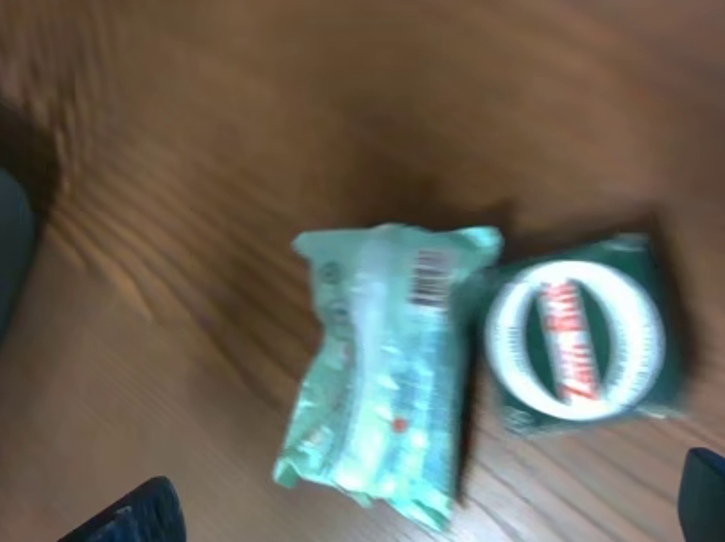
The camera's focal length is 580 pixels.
Q1. In order to align with the pale green packet near (373, 431), should the arm translate left or right?
A1. Should be left.

Q2. How far past the fingertips, in the pointing direction, is the pale green packet near (373, 431)?
A2. 4.5 in.

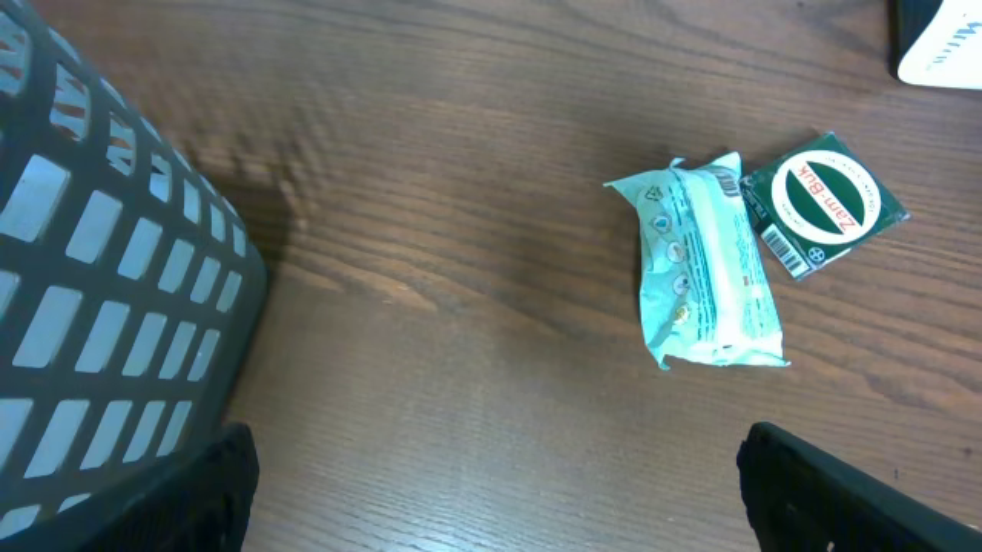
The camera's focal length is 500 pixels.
Q3. In order to align with the pale green packet near (711, 322), should the arm translate left or right?
A3. Should be right.

Q4. How far past the fingertips, in the pointing direction, is the pale green packet near (711, 322)?
A4. 5.6 in.

